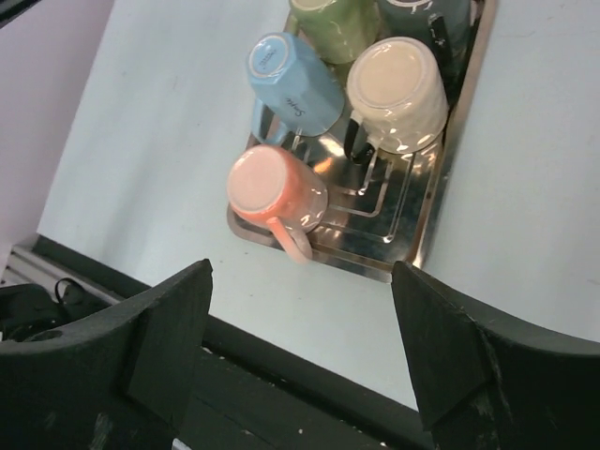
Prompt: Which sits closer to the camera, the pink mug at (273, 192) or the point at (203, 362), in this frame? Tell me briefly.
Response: The pink mug at (273, 192) is closer to the camera.

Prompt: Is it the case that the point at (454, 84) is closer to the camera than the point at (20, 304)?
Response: yes

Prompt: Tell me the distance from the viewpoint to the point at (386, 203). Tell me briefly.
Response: Roughly 40.1 cm from the viewpoint.

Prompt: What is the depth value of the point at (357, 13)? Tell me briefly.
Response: Roughly 39.8 cm from the viewpoint.

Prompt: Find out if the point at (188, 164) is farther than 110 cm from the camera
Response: no

